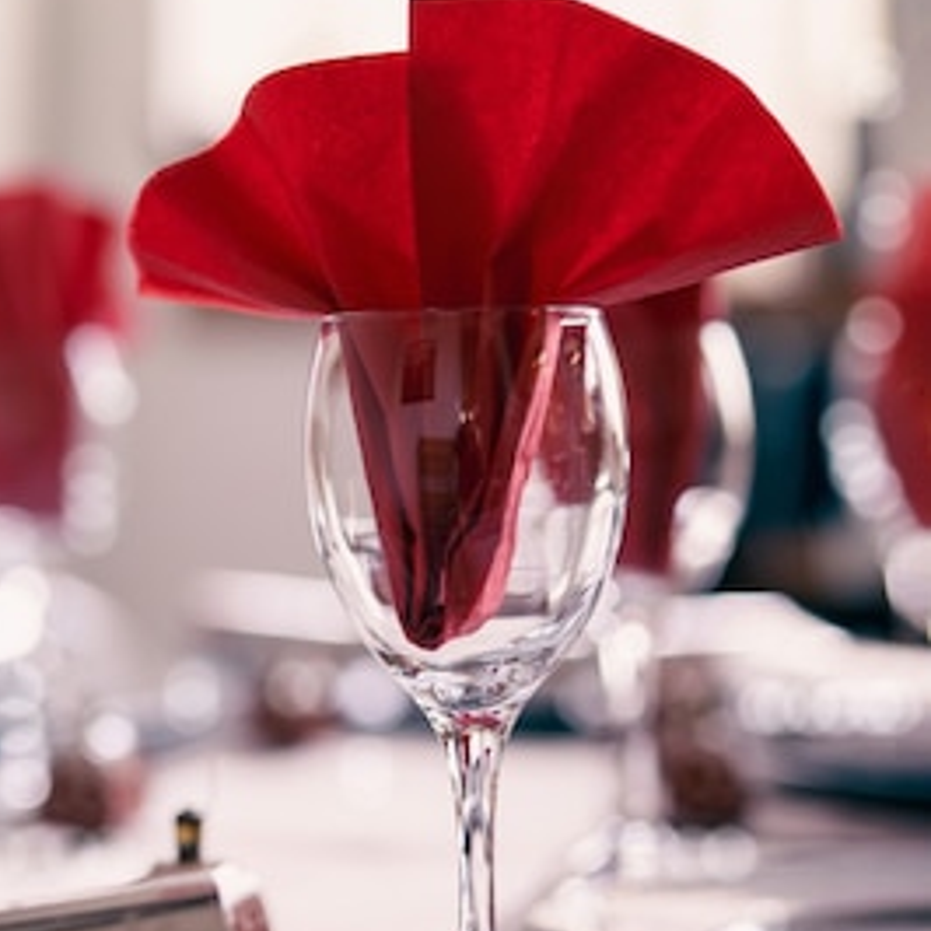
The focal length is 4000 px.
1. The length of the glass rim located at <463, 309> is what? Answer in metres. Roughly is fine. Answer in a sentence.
The physical length of the glass rim located at <463, 309> comes to roughly 0.07 meters.
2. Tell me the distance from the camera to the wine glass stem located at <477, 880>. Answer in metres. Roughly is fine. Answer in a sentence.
From the viewpoint of this photo, the wine glass stem located at <477, 880> is 0.95 meters away.
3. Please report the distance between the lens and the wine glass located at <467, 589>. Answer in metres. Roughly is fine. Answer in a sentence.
The wine glass located at <467, 589> has a depth from the camera of 0.93 meters.
